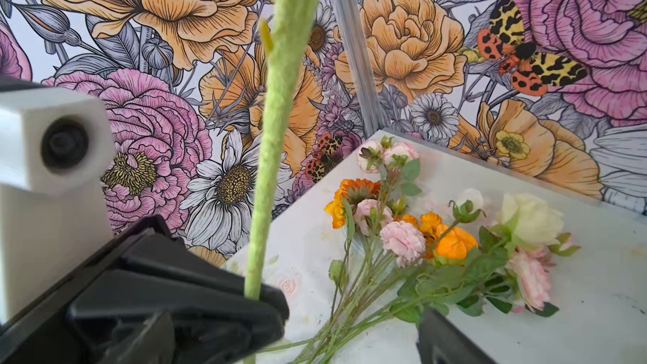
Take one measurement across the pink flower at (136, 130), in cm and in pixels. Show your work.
True span ≈ 33.2 cm
Endpoints: (110, 74), (182, 225)
Apparent span = √((182 − 110)² + (225 − 74)²) = 167 px
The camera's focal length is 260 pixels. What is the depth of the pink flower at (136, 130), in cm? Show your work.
Depth = focal length × true span ÷ apparent span = 260 × 33.2 ÷ 167 = 51.7 cm
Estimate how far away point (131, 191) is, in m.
0.543
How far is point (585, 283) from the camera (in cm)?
35.4
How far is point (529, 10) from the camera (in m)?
0.365
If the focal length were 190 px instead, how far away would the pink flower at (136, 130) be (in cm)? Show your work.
Depth = focal length × true span ÷ apparent span = 190 × 33.2 ÷ 167 = 37.8 cm
